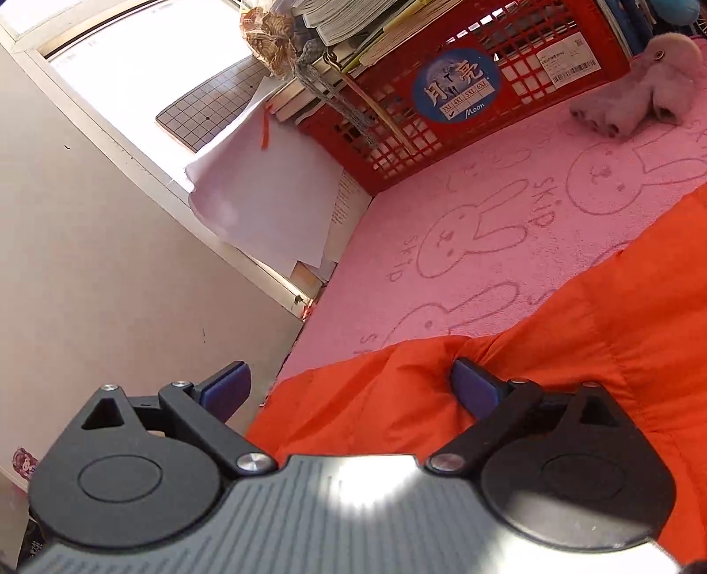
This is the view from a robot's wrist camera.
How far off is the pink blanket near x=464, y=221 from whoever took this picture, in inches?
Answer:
9.5 inches
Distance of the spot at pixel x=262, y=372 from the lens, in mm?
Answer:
303 millimetres
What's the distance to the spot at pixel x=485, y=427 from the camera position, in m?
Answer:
0.073 metres
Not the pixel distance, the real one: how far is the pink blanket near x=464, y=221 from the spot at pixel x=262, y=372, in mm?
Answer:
228 millimetres
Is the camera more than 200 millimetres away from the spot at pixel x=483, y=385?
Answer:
no
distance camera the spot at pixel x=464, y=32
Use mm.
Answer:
235 millimetres
